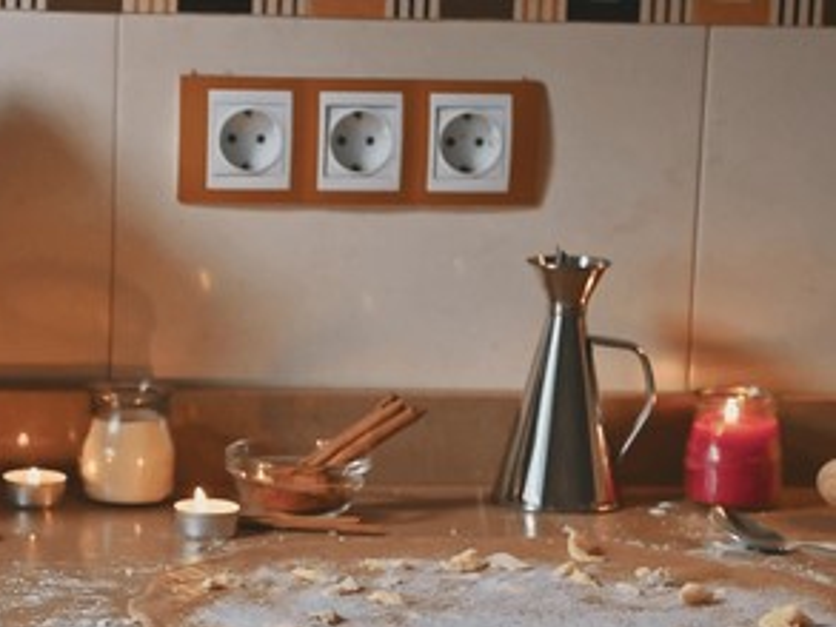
the glass jar @ (x=126, y=446) grip opening:
0.05 metres
larger item between the stainless steel pitcher and the glass jar @ (x=126, y=446):
the stainless steel pitcher
estimated width of the red candle in glass @ (x=734, y=448):
0.06 metres
the red candle in glass @ (x=734, y=448) distance from viewpoint:
2.10 metres
